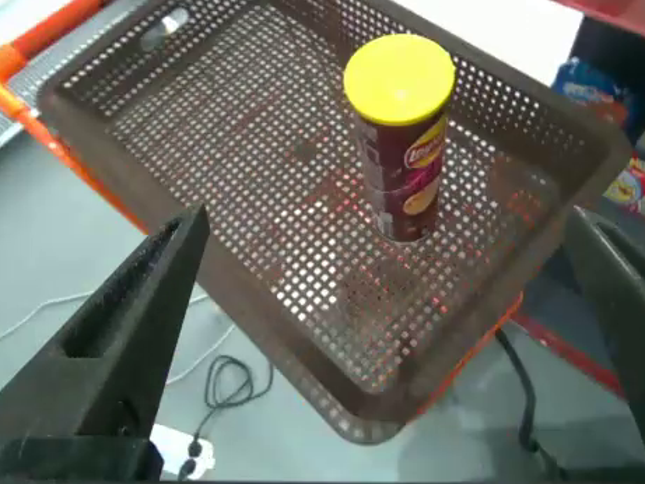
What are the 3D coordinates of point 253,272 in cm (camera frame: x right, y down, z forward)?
(-6.9, 3.1, 47.6)

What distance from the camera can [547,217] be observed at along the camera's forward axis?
1.402 ft

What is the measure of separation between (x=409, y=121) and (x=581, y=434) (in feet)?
3.436

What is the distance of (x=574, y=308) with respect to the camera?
0.929 metres

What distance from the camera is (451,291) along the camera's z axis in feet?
1.416

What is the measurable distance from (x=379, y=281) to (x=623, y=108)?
43.4 centimetres

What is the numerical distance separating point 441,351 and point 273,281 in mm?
187

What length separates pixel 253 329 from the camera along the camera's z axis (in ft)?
1.192

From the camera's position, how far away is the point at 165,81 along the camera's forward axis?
1.834 feet

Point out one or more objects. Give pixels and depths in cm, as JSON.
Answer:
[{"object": "can", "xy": [398, 136], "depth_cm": 29.9}]

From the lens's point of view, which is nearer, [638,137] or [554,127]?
[554,127]

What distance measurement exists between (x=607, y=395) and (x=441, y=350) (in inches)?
36.77

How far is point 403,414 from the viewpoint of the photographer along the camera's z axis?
0.347 m

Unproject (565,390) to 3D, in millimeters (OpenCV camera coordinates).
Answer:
(581, 355, 1055)

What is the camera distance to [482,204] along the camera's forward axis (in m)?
0.450

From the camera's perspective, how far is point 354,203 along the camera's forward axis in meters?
0.481

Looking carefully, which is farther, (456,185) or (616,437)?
(616,437)

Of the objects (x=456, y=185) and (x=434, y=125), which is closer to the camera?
(x=434, y=125)
